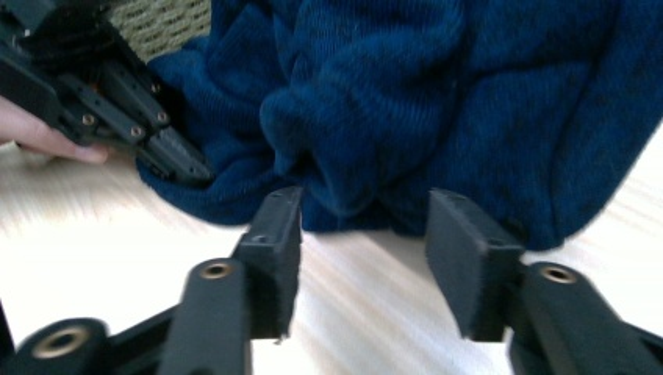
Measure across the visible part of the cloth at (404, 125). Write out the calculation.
True size: about 23.7 cm
Edge pixels: (186, 125), (655, 125)
Size in pixels = 655 - 186 = 469 px
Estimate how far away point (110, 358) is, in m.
0.059
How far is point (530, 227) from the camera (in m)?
0.128
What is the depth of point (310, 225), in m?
0.183
